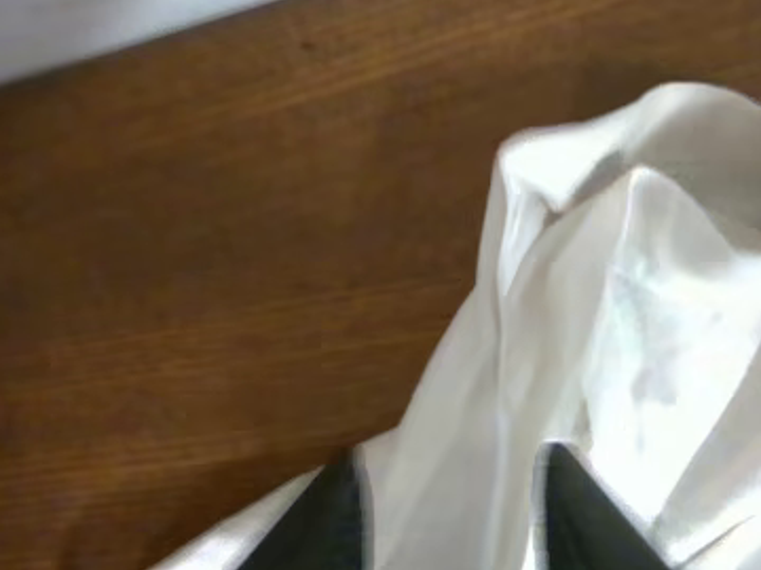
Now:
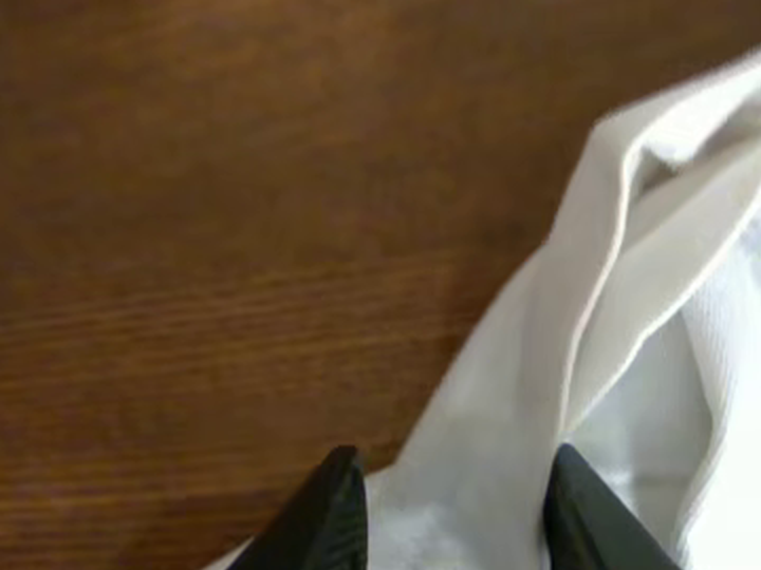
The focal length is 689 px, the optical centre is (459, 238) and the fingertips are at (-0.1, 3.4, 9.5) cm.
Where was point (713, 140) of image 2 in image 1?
[579, 191]
